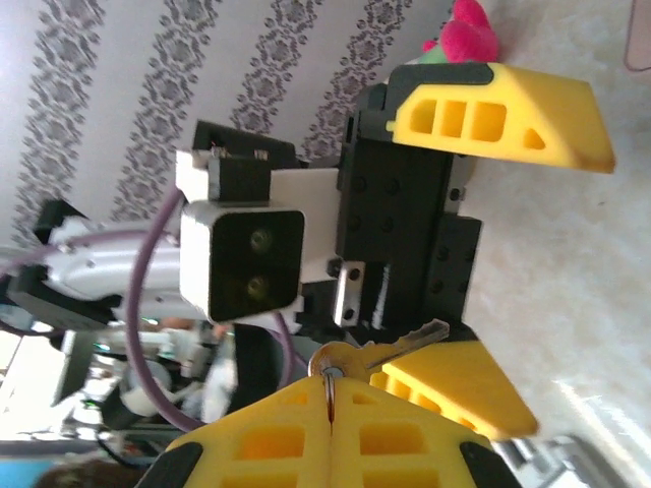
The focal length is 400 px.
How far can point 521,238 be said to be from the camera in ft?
1.315

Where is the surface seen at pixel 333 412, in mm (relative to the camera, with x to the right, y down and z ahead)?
(1, 30, 74)

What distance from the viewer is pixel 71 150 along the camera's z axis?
61.7 centimetres

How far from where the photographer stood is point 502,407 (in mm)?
130

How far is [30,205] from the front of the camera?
2.119ft

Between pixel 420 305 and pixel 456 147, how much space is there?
0.090 metres

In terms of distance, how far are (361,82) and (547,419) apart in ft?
1.847

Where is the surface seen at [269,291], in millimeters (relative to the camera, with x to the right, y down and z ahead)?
(-22, 17, 155)

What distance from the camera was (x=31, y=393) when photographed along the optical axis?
325.5 cm

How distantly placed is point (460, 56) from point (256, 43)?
31.7cm

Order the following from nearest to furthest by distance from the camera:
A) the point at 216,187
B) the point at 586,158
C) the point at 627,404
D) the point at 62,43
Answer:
the point at 586,158, the point at 216,187, the point at 627,404, the point at 62,43

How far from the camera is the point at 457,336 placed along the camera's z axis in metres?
0.183

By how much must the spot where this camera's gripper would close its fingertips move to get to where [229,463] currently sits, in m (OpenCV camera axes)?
(-0.015, -0.003, -0.034)

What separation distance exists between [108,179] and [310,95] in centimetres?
36.4

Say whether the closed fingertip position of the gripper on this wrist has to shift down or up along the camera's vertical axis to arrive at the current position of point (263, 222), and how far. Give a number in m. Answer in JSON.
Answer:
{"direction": "up", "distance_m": 0.045}

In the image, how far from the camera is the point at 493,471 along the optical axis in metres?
0.056

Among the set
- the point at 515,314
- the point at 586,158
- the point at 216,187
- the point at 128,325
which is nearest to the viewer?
the point at 586,158

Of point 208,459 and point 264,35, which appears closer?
point 208,459

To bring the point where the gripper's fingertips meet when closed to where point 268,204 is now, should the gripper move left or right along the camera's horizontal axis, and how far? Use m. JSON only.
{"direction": "left", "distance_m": 0.022}

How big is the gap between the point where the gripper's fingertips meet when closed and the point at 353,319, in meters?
0.097

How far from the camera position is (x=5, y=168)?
605mm

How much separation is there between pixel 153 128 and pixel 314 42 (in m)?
0.290

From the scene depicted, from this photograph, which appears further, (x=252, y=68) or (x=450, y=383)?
(x=252, y=68)

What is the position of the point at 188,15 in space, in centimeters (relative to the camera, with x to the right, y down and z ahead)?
(-19.4, -33.0, 56.1)

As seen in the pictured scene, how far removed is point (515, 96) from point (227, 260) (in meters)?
0.102

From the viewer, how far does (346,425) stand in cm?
6.9

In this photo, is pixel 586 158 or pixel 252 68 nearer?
pixel 586 158
